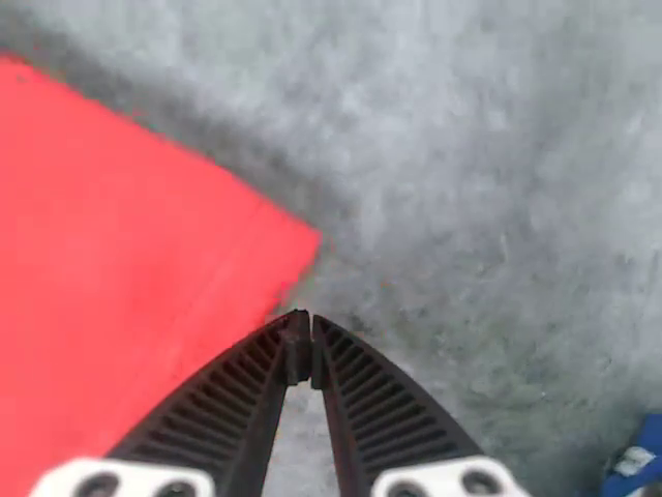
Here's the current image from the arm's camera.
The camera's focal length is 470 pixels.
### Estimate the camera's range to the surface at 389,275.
around 146 millimeters

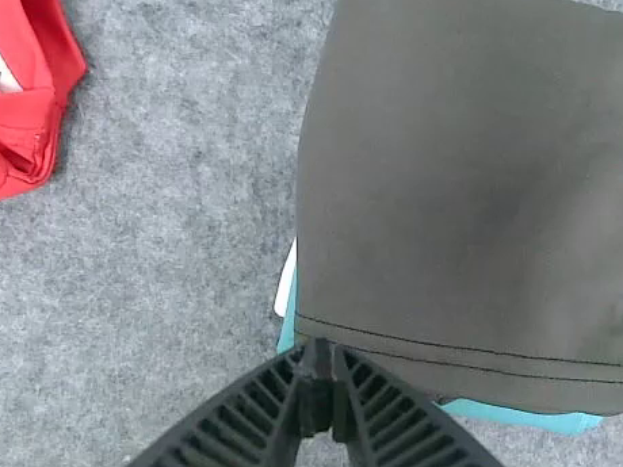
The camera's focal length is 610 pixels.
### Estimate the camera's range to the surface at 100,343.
around 281 millimeters

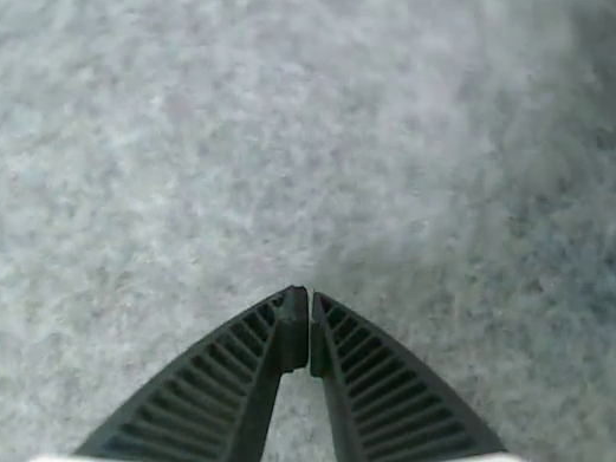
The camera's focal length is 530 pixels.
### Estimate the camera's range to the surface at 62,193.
around 146 millimeters

